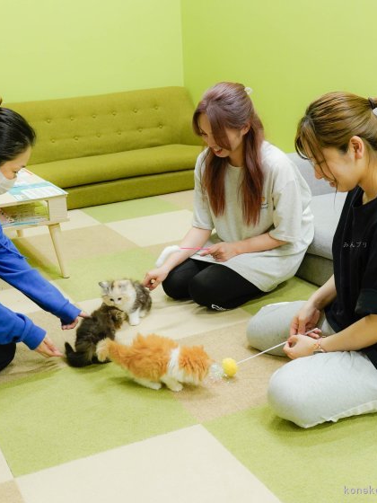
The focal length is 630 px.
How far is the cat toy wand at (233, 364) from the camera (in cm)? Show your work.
Opposite edges: (222, 378), (286, 340)
Real size ≈ 26.5 cm
Apparent size = √((286 − 222)² + (378 − 340)²) = 74 px
Depth = focal length × real size ÷ apparent size = 630 × 26.5 ÷ 74 = 225.6 cm
